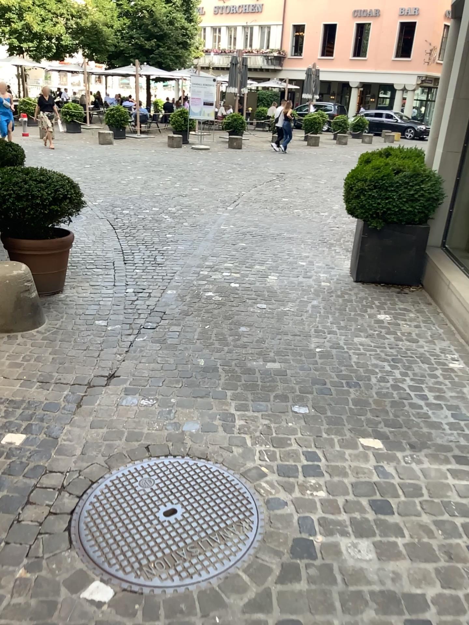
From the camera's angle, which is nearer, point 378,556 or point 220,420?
point 378,556

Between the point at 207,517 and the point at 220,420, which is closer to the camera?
the point at 207,517

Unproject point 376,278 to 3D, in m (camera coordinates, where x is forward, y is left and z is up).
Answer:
(4.88, -1.34, 0.26)

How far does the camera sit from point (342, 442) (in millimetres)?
2510

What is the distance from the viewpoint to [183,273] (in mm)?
4980

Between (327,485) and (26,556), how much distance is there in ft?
3.90

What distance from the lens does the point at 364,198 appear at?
479 cm

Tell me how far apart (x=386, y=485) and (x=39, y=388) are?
186 centimetres

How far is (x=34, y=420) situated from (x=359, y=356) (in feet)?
6.67

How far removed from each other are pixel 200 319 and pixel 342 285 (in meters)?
1.59

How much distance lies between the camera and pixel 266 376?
3.14m

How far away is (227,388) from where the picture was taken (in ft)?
9.80

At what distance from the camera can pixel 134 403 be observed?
2.78 meters

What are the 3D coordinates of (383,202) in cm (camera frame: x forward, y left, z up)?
(470, -136, 93)

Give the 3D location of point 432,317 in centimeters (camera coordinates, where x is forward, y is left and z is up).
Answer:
(423, -162, -10)

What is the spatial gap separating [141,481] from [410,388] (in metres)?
1.69

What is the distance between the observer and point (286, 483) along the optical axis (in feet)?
7.28

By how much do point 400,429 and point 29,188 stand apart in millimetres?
3089

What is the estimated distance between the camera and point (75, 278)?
182 inches

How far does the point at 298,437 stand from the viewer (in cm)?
255

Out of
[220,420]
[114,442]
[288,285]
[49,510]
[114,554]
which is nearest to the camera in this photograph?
[114,554]

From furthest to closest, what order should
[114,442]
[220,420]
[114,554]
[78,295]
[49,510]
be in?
[78,295]
[220,420]
[114,442]
[49,510]
[114,554]

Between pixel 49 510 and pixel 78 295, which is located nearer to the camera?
pixel 49 510
